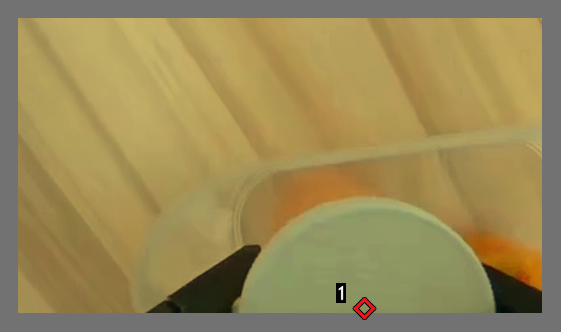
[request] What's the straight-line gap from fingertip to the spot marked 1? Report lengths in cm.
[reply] 3.5
